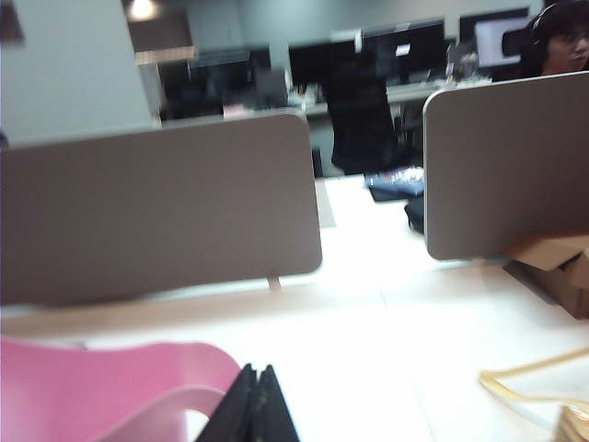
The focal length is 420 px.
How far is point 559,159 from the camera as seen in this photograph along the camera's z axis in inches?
29.05

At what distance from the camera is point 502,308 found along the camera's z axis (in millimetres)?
695

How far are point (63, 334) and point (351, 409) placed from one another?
0.554 metres

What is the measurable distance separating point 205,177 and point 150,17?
15.605 ft

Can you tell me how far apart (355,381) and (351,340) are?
0.090 m

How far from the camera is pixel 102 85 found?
2269 millimetres

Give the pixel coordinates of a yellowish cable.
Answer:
(502, 388)

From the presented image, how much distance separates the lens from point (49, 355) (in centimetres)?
36.2

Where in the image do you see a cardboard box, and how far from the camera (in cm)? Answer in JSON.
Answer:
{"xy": [560, 272], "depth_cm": 66.8}

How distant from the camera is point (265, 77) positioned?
3014 mm

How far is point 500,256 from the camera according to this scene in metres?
0.824

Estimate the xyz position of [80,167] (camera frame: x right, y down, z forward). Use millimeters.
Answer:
(-379, -91, 727)

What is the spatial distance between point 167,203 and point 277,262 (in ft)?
0.770

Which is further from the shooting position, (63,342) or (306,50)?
(306,50)

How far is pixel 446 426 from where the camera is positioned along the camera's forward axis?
0.497 metres

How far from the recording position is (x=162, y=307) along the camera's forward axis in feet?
2.706

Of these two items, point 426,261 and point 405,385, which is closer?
point 405,385

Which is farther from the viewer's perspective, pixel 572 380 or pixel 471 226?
pixel 471 226

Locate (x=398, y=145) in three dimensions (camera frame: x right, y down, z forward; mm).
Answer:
(740, -550, 3125)
